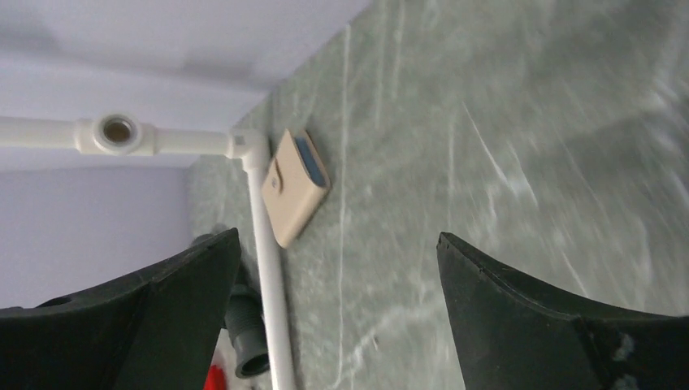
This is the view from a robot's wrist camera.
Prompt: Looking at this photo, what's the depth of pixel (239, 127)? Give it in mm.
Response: ~519mm

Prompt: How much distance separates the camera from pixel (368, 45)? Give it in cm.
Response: ~26cm

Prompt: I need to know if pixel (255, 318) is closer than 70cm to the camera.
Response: yes

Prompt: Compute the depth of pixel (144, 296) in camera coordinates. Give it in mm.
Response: ~81mm

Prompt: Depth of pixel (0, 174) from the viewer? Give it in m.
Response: ~0.74m

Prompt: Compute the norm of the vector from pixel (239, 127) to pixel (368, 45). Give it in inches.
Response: ~12in

